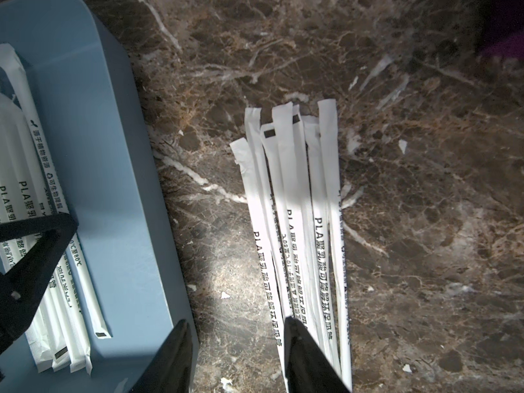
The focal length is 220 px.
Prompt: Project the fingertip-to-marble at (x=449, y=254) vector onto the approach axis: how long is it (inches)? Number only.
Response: 2.3

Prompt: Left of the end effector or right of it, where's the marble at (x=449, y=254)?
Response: right

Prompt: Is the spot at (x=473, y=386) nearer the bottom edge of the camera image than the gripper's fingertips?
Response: yes

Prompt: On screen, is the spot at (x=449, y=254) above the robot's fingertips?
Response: yes

